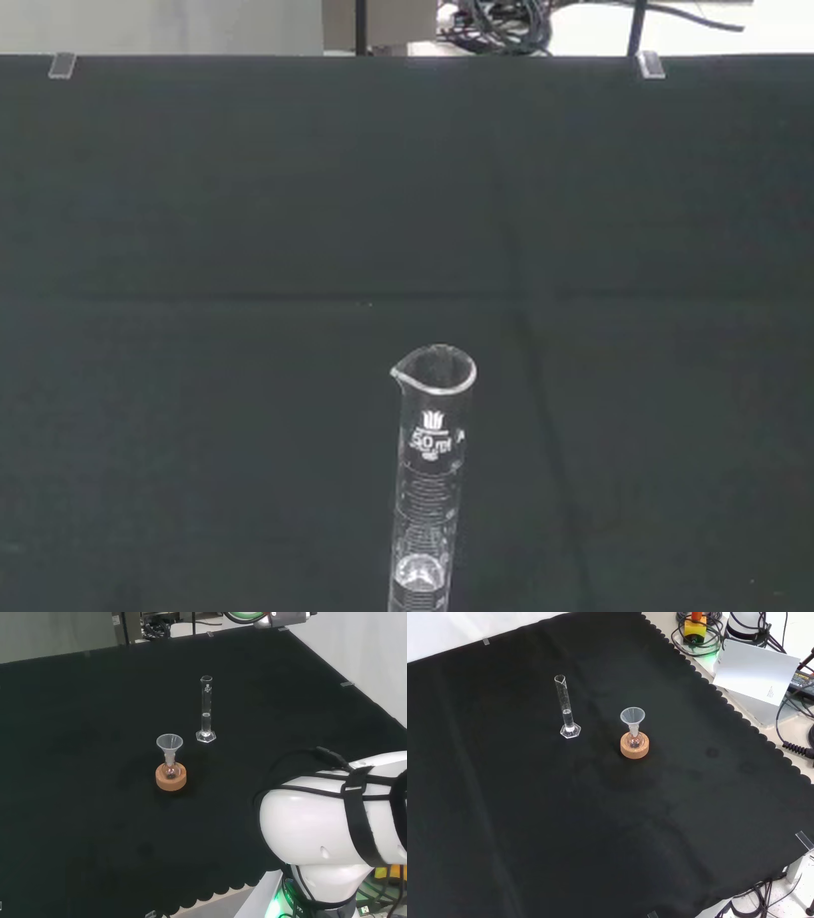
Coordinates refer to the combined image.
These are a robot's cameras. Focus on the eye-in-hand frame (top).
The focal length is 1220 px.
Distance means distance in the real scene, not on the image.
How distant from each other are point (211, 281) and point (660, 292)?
29.5 centimetres

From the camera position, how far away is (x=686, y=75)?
106.0 centimetres

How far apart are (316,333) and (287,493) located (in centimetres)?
13.7

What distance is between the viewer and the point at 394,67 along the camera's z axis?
1048 millimetres

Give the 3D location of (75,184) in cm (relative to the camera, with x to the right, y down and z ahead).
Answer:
(-24.0, -8.8, 88.5)

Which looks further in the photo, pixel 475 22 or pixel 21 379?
pixel 475 22

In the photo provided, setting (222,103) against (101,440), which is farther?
(222,103)

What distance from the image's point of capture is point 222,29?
1835 mm

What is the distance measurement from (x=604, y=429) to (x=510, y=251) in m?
0.178

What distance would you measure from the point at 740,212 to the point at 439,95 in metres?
0.263

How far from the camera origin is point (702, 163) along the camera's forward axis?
0.951 metres

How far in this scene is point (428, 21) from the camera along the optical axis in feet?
7.822

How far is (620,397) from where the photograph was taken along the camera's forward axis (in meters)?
0.737

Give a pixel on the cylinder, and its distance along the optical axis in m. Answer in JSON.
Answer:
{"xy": [423, 548], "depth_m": 0.500}

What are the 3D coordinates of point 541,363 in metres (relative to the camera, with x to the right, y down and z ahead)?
(0.083, 0.035, 0.758)

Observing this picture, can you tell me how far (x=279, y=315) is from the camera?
0.780m

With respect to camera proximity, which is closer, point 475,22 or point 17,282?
point 17,282

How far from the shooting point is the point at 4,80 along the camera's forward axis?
0.998 m
